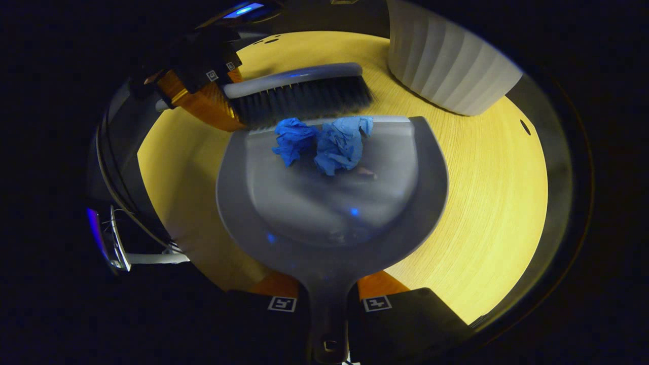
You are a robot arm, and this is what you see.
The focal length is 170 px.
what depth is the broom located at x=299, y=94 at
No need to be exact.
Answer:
12 centimeters
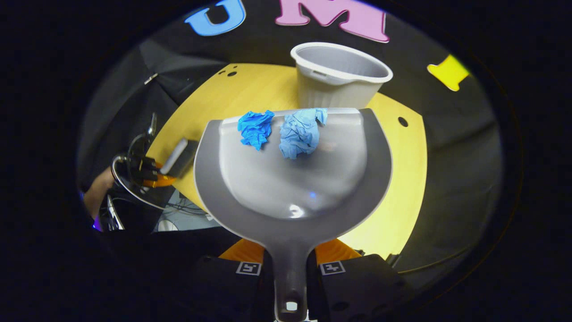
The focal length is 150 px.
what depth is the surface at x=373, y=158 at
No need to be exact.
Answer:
12 centimeters
